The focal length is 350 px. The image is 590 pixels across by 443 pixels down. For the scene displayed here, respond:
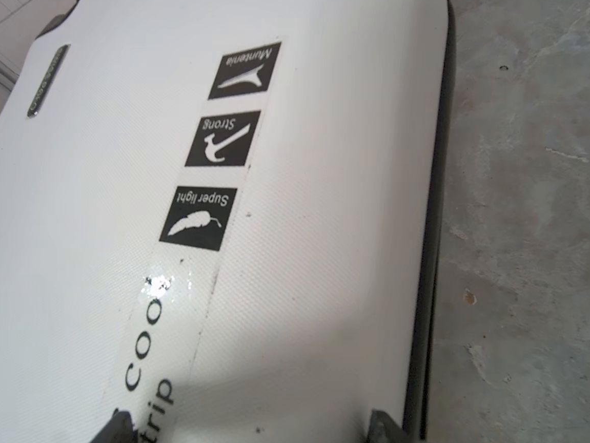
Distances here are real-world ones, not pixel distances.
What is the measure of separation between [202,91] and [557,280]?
0.870 feet

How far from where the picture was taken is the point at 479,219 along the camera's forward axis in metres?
0.303

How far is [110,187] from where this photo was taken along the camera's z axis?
146 millimetres

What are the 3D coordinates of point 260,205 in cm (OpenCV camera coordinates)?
(-1.2, -0.4, 10.8)

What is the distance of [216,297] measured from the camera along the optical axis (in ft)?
0.327

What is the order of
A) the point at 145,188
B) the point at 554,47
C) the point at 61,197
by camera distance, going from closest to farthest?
the point at 145,188, the point at 61,197, the point at 554,47

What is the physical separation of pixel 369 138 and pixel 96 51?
0.205 m

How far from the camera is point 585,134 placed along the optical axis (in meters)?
0.303

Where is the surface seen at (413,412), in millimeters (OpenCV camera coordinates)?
(35, 55, 111)

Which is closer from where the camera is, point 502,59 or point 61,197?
point 61,197

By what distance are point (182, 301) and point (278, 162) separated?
5.1 centimetres

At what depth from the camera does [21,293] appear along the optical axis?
0.488 ft

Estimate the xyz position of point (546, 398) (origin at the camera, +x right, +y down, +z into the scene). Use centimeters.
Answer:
(15.5, 10.4, 24.0)

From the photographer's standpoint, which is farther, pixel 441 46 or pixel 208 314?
pixel 441 46

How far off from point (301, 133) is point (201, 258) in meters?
0.050

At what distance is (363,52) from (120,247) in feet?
0.367

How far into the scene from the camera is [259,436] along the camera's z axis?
85mm

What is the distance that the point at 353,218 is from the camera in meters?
0.108

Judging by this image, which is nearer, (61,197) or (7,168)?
(61,197)

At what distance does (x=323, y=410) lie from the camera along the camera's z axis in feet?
0.297

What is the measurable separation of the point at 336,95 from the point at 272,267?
5.9 centimetres

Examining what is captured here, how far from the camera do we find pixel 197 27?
0.165m

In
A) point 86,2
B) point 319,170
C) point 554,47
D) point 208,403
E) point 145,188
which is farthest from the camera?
point 554,47
